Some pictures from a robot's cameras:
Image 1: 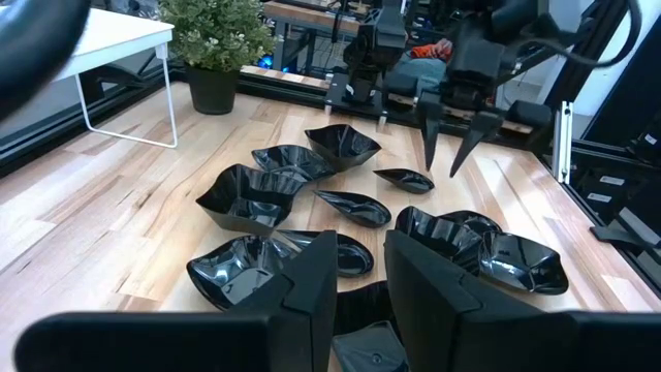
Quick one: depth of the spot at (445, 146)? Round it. It's 61 centimeters away.
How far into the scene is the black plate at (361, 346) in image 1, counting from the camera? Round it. I'd say 26 centimeters.
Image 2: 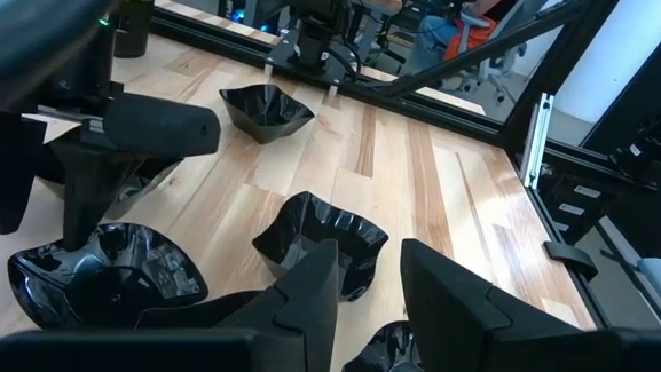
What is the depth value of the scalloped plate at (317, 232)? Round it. It's about 32 centimeters away.
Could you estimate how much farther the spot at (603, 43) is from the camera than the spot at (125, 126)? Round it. 283 centimeters behind.
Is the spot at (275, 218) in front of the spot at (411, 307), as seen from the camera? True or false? false
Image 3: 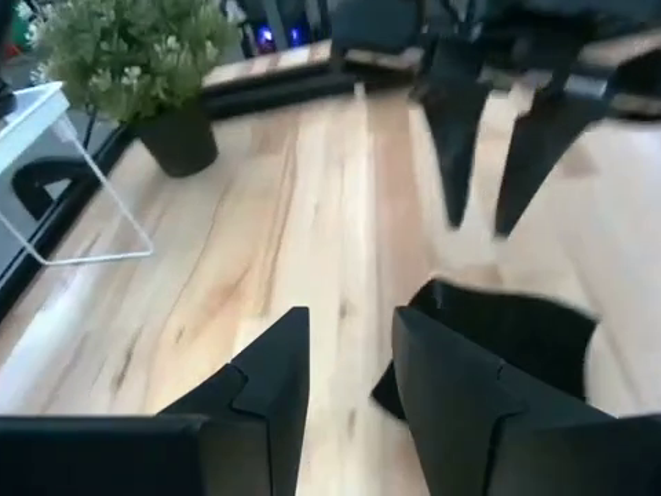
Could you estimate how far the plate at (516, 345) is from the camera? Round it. Close to 24 centimeters.
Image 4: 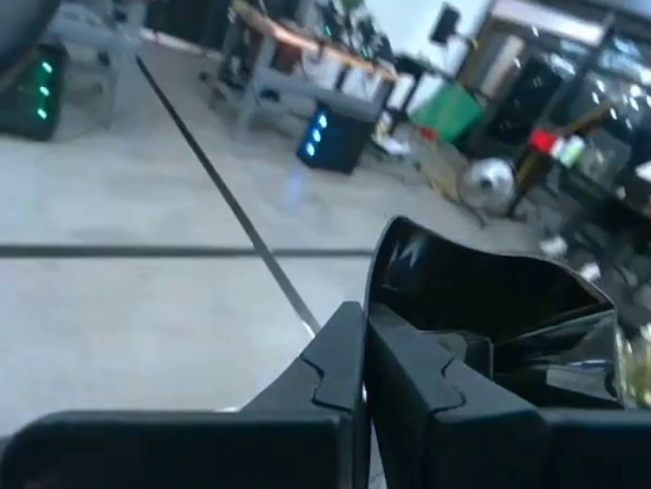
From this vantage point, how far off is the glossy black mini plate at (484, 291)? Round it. It's roughly 15 centimeters from the lens.
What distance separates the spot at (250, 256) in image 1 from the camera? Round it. Somewhere near 28 centimeters.
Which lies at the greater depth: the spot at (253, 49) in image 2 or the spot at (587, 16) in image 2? It's the spot at (253, 49) in image 2.
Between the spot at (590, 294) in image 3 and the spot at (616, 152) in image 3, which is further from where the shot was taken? The spot at (616, 152) in image 3, I'd say.
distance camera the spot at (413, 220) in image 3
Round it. Its depth is about 34 centimeters.
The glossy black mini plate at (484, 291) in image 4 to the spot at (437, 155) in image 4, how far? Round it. ~492 centimeters
